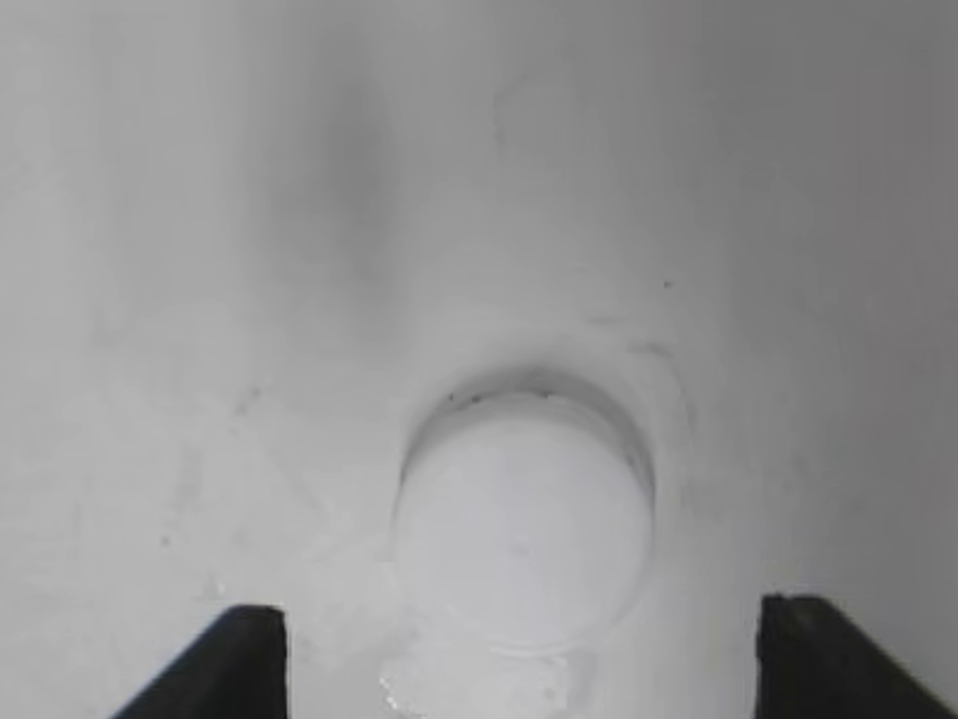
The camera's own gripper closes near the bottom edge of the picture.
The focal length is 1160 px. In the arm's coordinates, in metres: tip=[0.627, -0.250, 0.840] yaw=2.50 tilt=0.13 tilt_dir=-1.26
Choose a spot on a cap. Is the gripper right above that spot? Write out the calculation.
Cap: pixel (525, 513)
Spot straight below the gripper: (555, 509)
Offset right in the image ≈ -0.004 m
Offset up in the image ≈ -0.001 m
Image right, in the arm's axes = (cos(yaw), sin(yaw)) = (cos(2.50), sin(2.50)) = (-0.801, 0.598)
Image up, in the arm's axes = (-sin(yaw), cos(yaw)) = (-0.598, -0.801)
Move = offset right * image right + offset up * image up = -0.004 * (-0.801, 0.598) + (-0.001) * (-0.598, -0.801) = (0.004, -0.002) m
New position = tip + move = (0.627, -0.250) + (0.004, -0.002) = (0.631, -0.252) m
Length of the move = sqrt(0.004^2 + (-0.002)^2) = 0.004 m
Lined up (within 0.02 m)? 0.004 < 0.02, so yes
